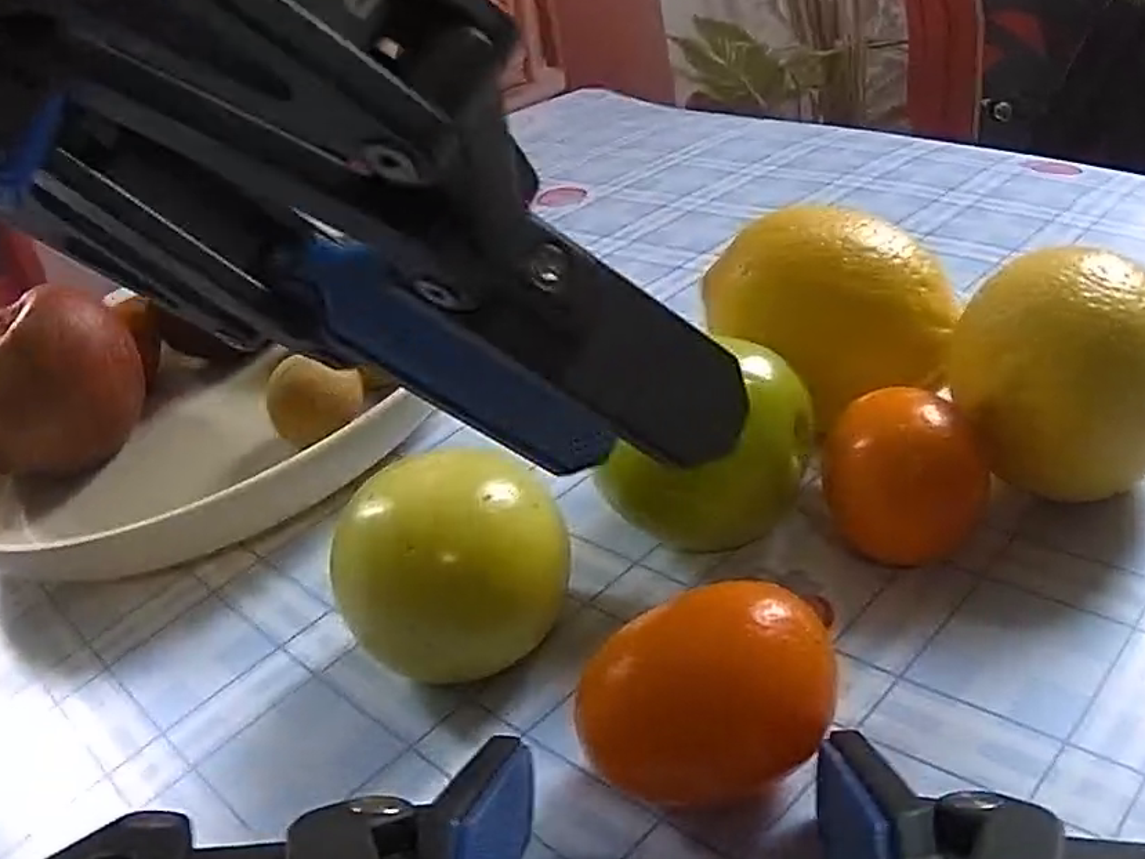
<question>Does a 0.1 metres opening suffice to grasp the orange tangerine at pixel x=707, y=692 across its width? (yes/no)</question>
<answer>yes</answer>
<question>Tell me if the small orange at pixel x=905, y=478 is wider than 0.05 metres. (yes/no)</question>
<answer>no</answer>
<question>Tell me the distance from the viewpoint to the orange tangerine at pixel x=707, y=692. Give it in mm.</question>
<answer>About 154 millimetres from the camera.</answer>
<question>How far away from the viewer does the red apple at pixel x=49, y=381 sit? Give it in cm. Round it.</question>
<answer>About 27 centimetres.</answer>
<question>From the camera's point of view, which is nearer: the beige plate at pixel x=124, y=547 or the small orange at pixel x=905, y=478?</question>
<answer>That's the small orange.</answer>
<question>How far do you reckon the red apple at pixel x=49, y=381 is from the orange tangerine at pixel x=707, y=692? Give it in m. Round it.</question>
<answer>~0.24 metres</answer>
